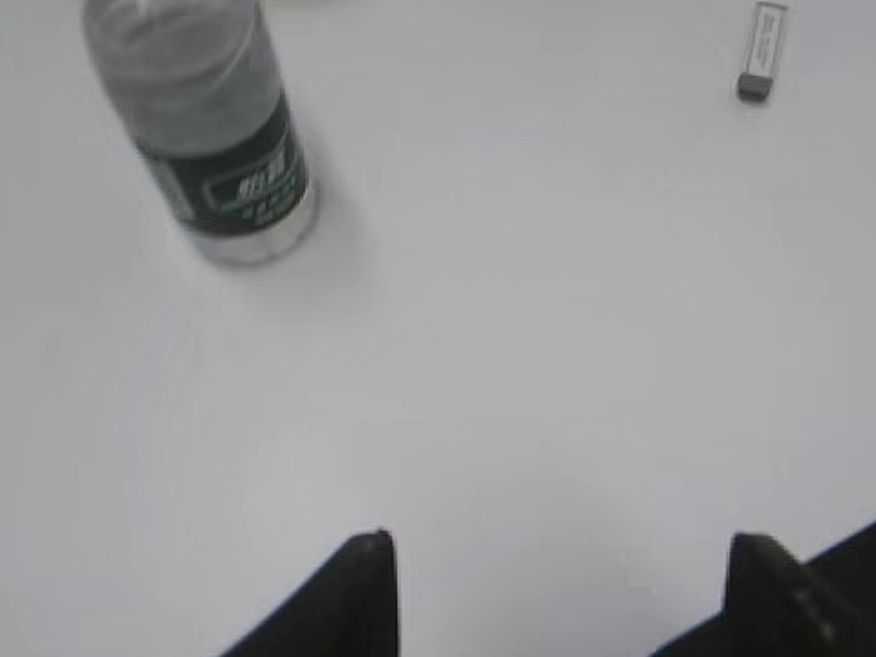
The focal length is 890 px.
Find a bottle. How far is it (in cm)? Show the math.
Location: (172, 26)
Opposite edges: (128, 125), (278, 75)
Span in the image = sqrt((278 - 128)^2 + (125 - 75)^2) = 158 px
Actual span: about 5.4 cm
Depth = focal length * actual span / span in the image = 890 * 5.4 / 158 = 30.4 cm
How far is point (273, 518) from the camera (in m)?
0.340
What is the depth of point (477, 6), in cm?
44.9
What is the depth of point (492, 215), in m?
0.400
